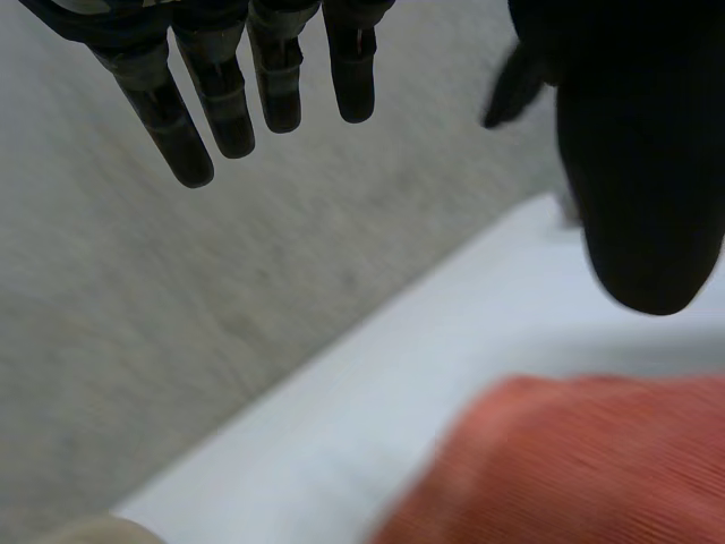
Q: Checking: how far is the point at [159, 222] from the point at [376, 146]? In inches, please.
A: 14.4 inches
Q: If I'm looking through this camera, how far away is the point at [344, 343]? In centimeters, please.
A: 66.9 centimeters
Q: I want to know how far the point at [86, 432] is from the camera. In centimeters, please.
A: 53.2 centimeters
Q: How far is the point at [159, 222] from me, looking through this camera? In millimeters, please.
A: 584 millimeters
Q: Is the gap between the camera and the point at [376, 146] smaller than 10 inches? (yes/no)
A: no
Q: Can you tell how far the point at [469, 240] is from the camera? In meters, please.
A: 0.833 meters
